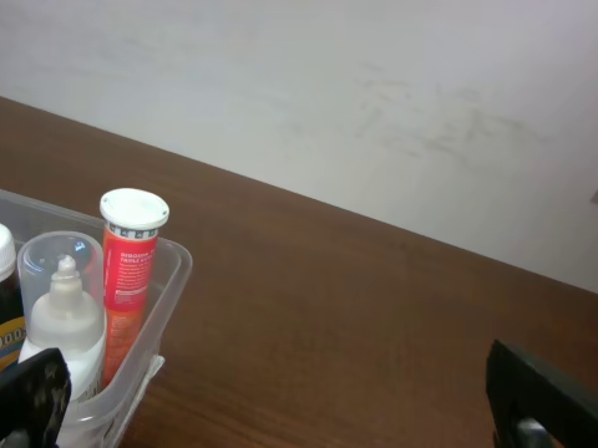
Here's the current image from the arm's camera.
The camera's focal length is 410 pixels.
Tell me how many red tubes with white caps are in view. There is one red tube with a white cap.
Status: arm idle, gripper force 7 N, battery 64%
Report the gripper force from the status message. 7 N
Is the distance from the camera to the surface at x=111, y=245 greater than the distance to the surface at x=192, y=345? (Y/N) N.
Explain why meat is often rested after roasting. Resting lets the juices settle back through the meat, so less runs out when it is cut.
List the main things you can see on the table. plastic bin, red tube, white bottle, dark bottle
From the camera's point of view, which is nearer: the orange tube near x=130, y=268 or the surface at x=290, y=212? orange tube near x=130, y=268
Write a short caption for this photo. A clear plastic bin of small containers sits on a dark brown table by a pale wall.
